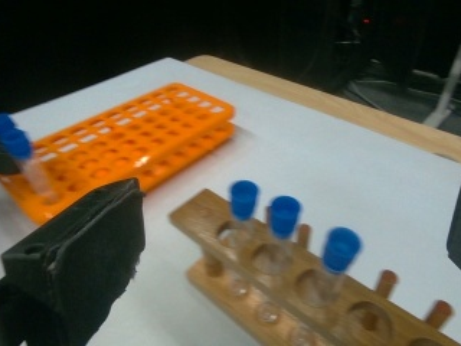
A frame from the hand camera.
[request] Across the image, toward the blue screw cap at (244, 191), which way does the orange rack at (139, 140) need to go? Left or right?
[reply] Right.
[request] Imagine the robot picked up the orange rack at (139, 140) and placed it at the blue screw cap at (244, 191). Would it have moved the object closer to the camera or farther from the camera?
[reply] Closer.
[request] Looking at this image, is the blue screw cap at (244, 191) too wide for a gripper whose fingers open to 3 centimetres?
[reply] No.
